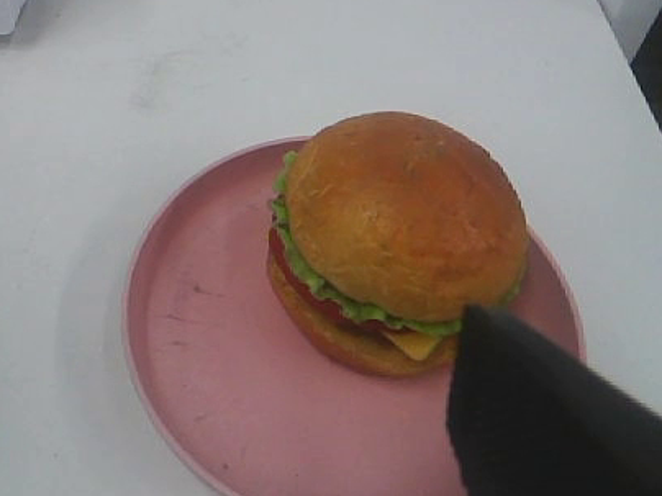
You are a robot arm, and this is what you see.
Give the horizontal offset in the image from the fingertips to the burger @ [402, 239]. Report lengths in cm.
right 7.5 centimetres

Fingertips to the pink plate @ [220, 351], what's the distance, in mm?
272 millimetres

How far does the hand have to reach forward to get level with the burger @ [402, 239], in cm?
18.3 centimetres

